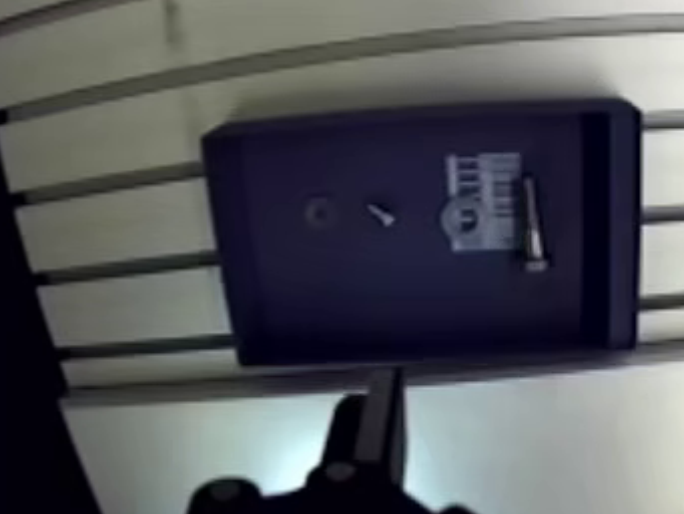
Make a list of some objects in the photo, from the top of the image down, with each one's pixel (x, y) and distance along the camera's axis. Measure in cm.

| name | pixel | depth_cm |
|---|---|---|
| dark tray | [335, 245] | 39.5 |
| metal bolt | [536, 260] | 38.1 |

